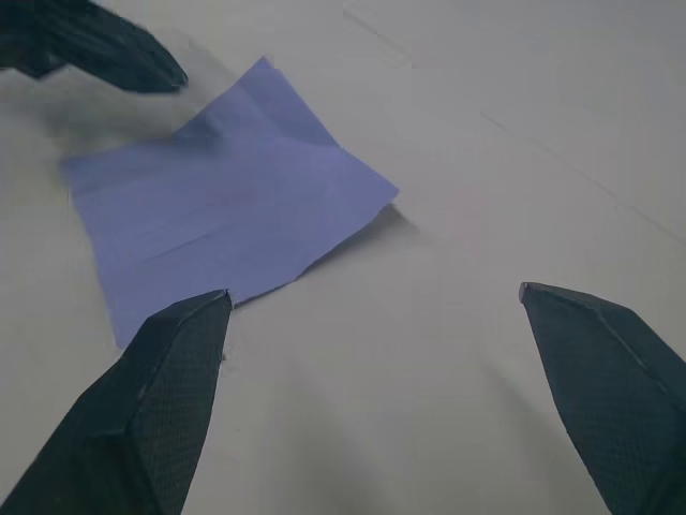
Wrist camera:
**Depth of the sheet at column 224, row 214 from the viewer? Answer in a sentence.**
Its depth is about 8.2 inches.

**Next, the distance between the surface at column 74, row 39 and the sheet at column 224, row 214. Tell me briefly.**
About 4.3 inches.

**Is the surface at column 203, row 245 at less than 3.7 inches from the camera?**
Nope.

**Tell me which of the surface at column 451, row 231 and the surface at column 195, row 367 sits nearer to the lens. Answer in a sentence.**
The surface at column 195, row 367 is closer.

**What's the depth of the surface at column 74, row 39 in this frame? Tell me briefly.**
Looks like 7.8 inches.

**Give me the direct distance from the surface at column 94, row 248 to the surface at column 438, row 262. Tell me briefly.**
Around 6.3 inches, point to point.

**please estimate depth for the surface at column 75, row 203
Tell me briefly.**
8.4 inches.

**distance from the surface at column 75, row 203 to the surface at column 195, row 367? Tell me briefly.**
7.2 inches

